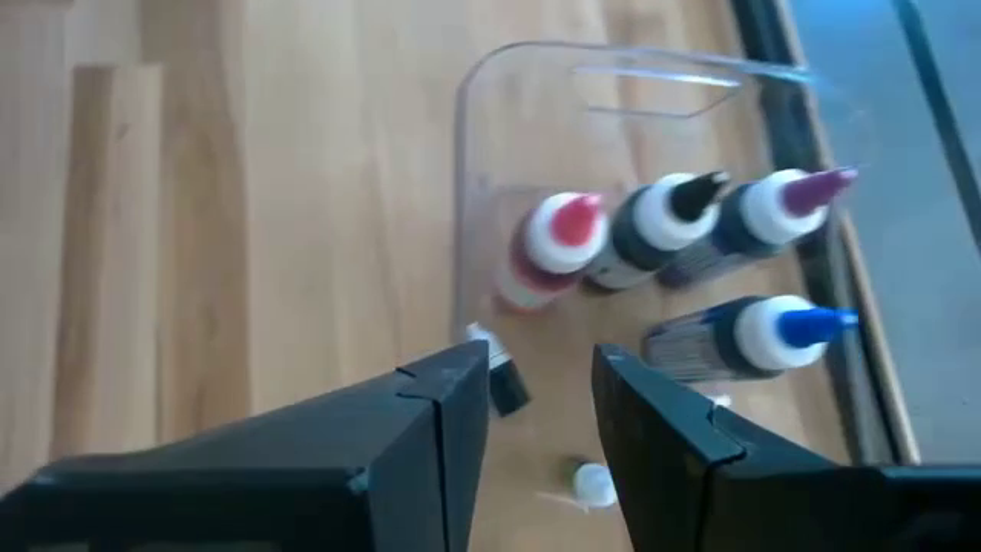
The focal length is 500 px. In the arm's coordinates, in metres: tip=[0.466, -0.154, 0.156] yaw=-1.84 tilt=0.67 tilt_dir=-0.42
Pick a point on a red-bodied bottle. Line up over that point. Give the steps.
Red-bodied bottle: pixel (560, 232)
Going straight down, the gripper lands at: (485, 400)
Error right in the image: about 0.018 m
Error up in the image: about 0.055 m
Image right, in the arm's axes = (cos(yaw), sin(yaw)) = (cos(-1.84), sin(-1.84)) = (-0.266, -0.964)
Image up, in the arm's axes = (-sin(yaw), cos(yaw)) = (0.964, -0.266)
Move = error right * image right + error up * image up = 0.018 * (-0.266, -0.964) + 0.055 * (0.964, -0.266) = (0.048, -0.032) m
New position = tip + move = (0.466, -0.154) + (0.048, -0.032) = (0.514, -0.186) m
Length of the move = sqrt(0.048^2 + (-0.032)^2) = 0.058 m
Lined up to begin with (within 0.02 m)? 0.058 >= 0.02, so no
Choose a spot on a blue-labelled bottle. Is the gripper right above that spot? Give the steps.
Blue-labelled bottle: pixel (751, 338)
Going straight down, the gripper lands at: (485, 400)
Error right in the image: about 0.095 m
Error up in the image: about 0.020 m
Image right, in the arm's axes = (cos(yaw), sin(yaw)) = (cos(-1.84), sin(-1.84)) = (-0.266, -0.964)
Image up, in the arm's axes = (-sin(yaw), cos(yaw)) = (0.964, -0.266)
Move = error right * image right + error up * image up = 0.095 * (-0.266, -0.964) + 0.020 * (0.964, -0.266) = (-0.006, -0.097) m
New position = tip + move = (0.466, -0.154) + (-0.006, -0.097) = (0.460, -0.251) m
Length of the move = sqrt((-0.006)^2 + (-0.097)^2) = 0.097 m
Lined up (within 0.02 m)? 0.097 >= 0.02, so no
